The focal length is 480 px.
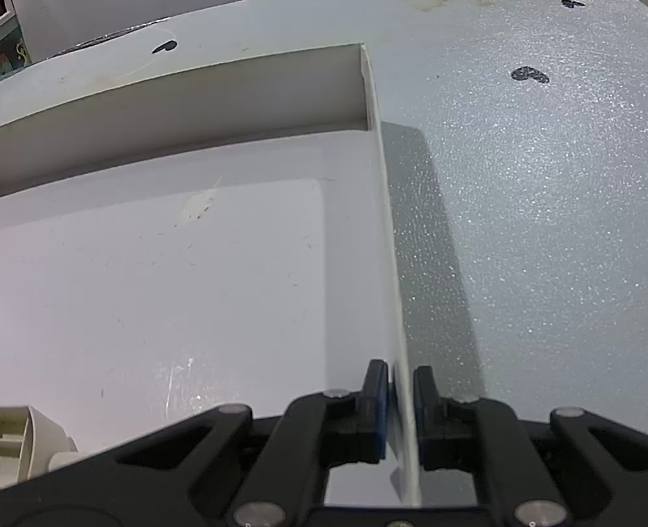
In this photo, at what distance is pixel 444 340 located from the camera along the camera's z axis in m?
0.177

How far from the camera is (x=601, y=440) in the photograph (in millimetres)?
68

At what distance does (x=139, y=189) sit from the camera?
0.274 meters

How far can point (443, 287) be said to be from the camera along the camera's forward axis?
0.193 metres

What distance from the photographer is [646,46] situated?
0.319 metres

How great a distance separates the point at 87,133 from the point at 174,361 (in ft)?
0.625

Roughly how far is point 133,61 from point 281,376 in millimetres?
399

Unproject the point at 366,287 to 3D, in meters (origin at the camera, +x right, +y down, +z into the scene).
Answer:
(0.017, 0.010, 0.198)

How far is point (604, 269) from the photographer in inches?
7.20

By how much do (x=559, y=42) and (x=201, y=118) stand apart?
0.288 meters

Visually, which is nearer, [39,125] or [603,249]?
[603,249]

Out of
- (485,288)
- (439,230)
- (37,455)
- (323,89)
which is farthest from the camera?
(323,89)

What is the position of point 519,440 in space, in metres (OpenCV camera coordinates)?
(0.032, 0.030, 0.071)

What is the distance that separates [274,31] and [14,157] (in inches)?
10.04

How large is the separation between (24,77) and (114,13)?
2.205 feet

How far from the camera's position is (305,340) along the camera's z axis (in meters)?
0.187

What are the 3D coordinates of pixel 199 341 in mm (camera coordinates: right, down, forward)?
(-53, 32, 195)

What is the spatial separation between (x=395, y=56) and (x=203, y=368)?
270mm

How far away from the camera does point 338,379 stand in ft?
0.567

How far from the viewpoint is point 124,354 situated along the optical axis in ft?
0.644

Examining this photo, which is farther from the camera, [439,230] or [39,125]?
[39,125]

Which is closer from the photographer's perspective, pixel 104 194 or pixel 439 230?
pixel 439 230

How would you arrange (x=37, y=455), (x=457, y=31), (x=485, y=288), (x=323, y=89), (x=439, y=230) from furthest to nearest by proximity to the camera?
(x=457, y=31) → (x=323, y=89) → (x=439, y=230) → (x=485, y=288) → (x=37, y=455)
